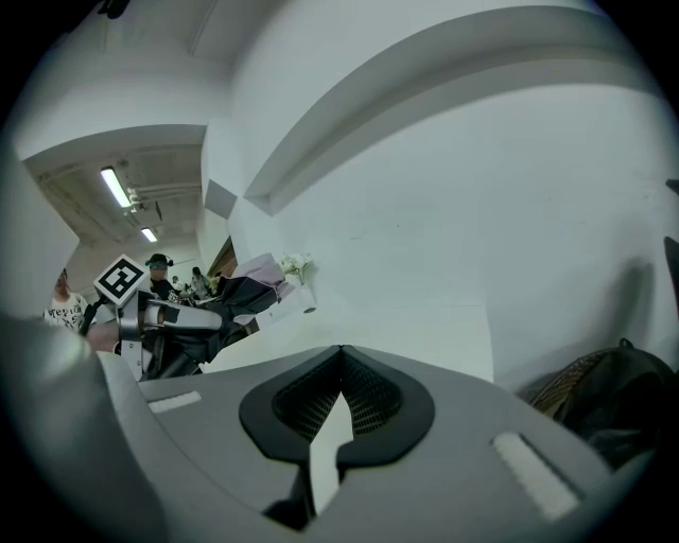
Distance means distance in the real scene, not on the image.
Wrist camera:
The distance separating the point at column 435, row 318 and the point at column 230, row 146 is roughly 140.0 centimeters.
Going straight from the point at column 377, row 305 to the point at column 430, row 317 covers 21.7 centimeters.
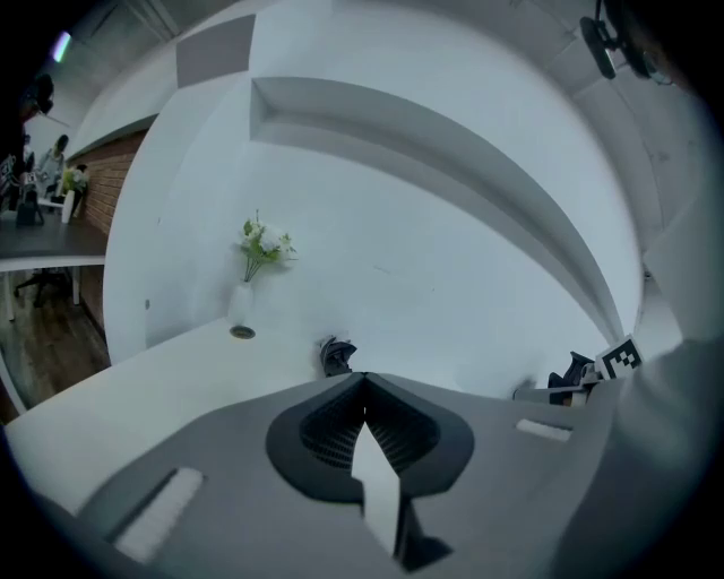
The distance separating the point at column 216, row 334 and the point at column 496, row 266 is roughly 87.2 centimeters.
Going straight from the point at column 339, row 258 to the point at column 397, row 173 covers 32.2 centimeters.
